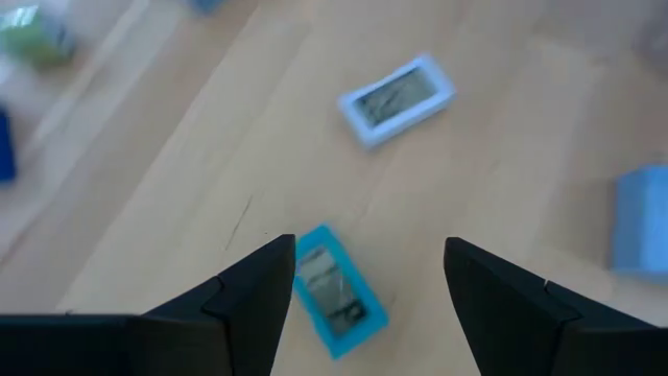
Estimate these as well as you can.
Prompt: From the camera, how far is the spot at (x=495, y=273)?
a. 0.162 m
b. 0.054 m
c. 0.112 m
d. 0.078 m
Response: d

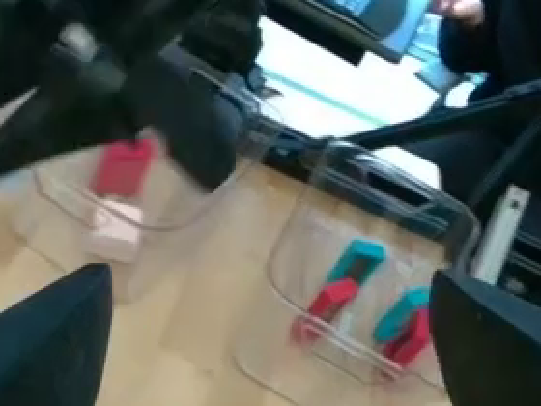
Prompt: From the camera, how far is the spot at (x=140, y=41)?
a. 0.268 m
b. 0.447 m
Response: a

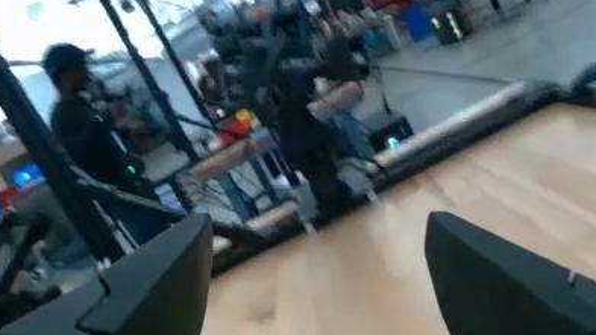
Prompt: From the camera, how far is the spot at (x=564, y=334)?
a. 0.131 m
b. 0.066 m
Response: b

